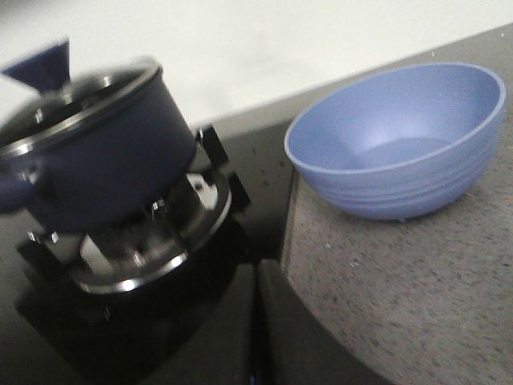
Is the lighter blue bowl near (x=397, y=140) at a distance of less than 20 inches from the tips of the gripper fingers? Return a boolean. True
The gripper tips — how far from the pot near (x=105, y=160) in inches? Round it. 8 inches
